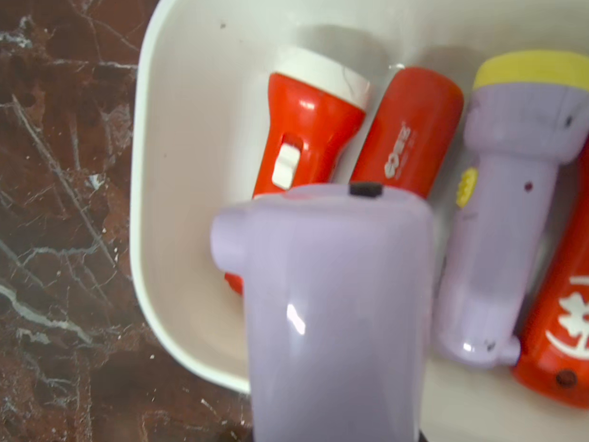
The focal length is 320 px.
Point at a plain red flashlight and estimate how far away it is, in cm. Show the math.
Pixel: (404, 131)
Endpoints: (374, 119), (447, 149)
Size in pixels = sqrt((447 - 374)**2 + (149 - 119)**2) = 79 px
True size ~ 3.4 cm
Distance from the camera = focal length * true size / size in pixels = 320 * 3.4 / 79 = 13.8 cm
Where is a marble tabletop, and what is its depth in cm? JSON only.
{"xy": [10, 210], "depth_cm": 25.3}
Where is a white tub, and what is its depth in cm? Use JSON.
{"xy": [162, 127], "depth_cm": 14.3}
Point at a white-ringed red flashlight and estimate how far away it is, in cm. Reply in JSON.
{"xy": [309, 127], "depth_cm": 14.0}
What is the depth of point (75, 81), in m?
0.221
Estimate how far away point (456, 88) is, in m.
0.133
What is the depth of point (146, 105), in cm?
13.5
